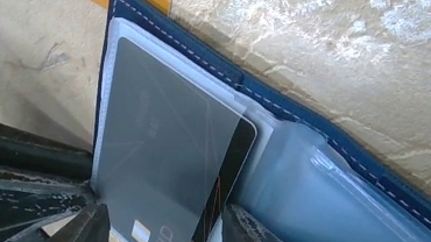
Q: How far must the end effector move forward until its tips are level with the dark grey plastic card at column 158, row 141? Roughly is fine. Write numbers in words.
A: two centimetres
